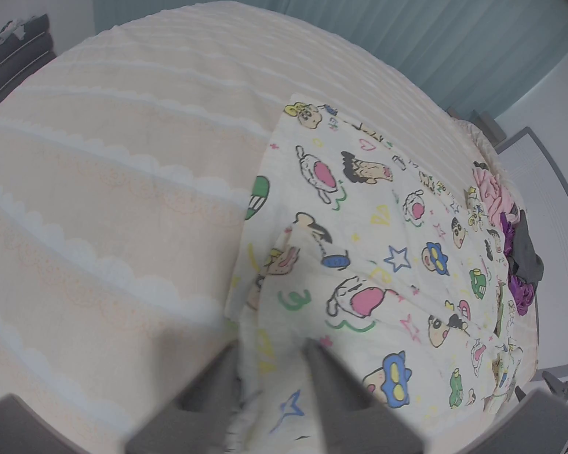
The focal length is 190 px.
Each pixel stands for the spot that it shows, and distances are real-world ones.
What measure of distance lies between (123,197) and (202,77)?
0.18 meters

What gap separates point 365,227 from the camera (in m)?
0.15

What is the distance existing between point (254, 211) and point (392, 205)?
0.15 meters

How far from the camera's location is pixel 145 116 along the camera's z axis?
0.447 ft

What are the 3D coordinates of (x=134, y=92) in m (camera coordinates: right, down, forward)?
(-0.157, -0.151, 0.146)

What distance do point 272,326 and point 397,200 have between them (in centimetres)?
19.2

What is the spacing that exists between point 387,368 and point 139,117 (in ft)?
0.92

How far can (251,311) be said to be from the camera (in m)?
0.09

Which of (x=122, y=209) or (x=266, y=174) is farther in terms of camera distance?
(x=266, y=174)

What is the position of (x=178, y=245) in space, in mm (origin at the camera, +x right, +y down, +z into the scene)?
(-62, 10, 103)

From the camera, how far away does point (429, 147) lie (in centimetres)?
34.9

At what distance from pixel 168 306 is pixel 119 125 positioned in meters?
0.16

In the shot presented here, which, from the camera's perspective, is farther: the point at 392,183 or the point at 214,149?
the point at 392,183

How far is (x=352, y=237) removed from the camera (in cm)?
14.6

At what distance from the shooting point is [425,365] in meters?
0.11

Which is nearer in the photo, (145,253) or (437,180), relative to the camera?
(145,253)

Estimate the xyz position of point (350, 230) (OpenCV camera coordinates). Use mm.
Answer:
(53, 2, 149)

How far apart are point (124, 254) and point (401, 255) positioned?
211 millimetres

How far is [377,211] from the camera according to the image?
0.17 metres

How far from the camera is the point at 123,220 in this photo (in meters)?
0.10

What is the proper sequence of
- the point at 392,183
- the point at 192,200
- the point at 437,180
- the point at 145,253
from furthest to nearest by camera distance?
the point at 437,180 → the point at 392,183 → the point at 192,200 → the point at 145,253

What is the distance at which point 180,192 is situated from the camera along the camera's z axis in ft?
0.39

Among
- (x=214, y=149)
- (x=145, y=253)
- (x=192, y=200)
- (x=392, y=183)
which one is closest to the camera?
(x=145, y=253)
